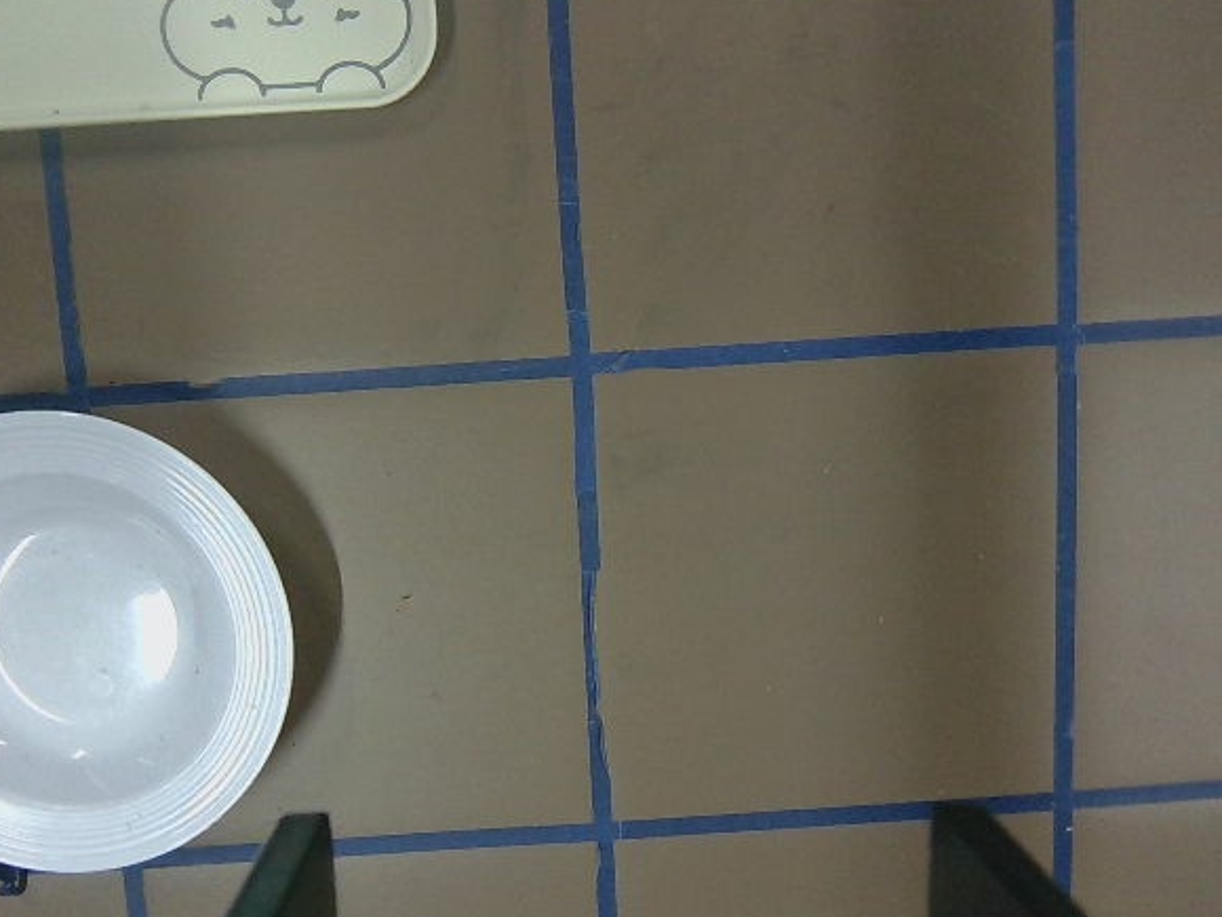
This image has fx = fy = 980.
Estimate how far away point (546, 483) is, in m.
0.49
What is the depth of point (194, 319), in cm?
47.7
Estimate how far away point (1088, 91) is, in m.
0.47
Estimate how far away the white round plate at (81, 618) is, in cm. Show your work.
True span ≈ 22.2 cm
Edges: (83, 416), (83, 869)
Span in pixels = 869 - 416 = 453 px
Distance from the camera = focal length * true span / span in pixels = 980 * 22.2 / 453 = 48.0 cm
